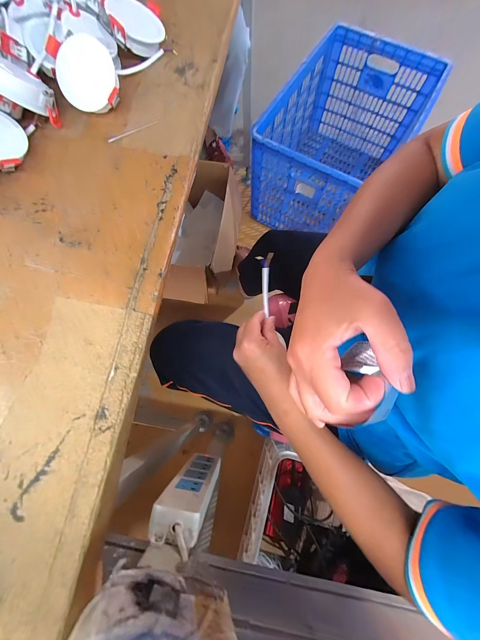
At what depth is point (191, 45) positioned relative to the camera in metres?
0.350

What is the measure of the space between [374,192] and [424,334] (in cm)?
14.2

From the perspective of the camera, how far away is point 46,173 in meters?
0.302

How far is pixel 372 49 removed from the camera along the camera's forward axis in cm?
95.6

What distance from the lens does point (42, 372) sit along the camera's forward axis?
0.780 feet

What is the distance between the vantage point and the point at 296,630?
0.771 feet

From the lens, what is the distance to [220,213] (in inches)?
44.00

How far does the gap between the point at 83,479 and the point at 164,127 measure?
0.403m

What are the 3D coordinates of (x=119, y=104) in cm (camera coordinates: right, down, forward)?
(-15.7, -28.2, 31.8)

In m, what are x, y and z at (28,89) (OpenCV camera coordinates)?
(-0.240, -0.262, 0.276)

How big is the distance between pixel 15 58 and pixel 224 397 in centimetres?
51.5

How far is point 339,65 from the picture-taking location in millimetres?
1037

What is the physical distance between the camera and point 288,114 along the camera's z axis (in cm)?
100.8

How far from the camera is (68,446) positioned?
0.719 ft

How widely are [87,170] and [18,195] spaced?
8.4 centimetres

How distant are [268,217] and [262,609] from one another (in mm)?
1178

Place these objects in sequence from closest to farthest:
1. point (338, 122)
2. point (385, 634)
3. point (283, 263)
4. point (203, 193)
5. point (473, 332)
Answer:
point (473, 332) → point (385, 634) → point (283, 263) → point (203, 193) → point (338, 122)

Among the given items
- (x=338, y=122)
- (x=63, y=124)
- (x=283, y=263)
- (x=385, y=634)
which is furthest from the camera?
(x=338, y=122)

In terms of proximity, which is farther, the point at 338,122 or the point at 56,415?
the point at 338,122

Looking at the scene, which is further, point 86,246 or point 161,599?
point 86,246

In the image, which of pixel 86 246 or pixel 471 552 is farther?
pixel 86 246

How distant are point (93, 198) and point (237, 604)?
0.470 meters

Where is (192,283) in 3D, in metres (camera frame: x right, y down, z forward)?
(-0.163, -0.127, 0.843)
